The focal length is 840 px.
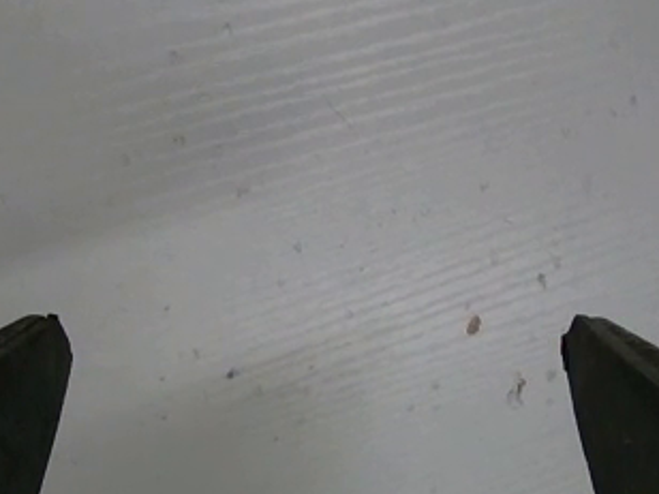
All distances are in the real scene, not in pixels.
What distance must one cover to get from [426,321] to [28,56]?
0.123 meters

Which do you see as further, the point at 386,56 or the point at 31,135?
the point at 386,56

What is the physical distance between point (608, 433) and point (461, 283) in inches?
4.27

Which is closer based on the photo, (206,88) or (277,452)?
(206,88)

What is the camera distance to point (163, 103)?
199 millimetres

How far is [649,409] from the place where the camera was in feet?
0.361

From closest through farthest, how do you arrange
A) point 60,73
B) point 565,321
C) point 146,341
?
point 60,73
point 146,341
point 565,321

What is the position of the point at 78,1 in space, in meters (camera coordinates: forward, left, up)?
(0.188, 0.056, 0.055)

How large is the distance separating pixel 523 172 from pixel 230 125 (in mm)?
83

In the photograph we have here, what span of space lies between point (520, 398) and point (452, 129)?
0.085 m

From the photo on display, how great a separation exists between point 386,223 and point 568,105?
0.062 meters

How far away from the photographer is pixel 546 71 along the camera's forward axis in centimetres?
22.8

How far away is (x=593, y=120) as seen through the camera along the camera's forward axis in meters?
0.235

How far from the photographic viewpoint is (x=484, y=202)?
231 mm

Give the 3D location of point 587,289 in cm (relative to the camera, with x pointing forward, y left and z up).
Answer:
(24.8, -7.7, -1.3)

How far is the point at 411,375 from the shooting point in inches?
9.32

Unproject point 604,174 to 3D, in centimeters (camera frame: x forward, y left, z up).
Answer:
(24.1, -8.0, 2.1)

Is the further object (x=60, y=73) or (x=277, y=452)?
(x=277, y=452)

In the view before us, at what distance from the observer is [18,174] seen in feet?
0.633

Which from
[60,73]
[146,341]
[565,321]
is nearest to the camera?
[60,73]

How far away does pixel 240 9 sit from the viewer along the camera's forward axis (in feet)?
0.654

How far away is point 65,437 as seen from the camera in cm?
21.1

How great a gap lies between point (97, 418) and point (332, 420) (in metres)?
0.063
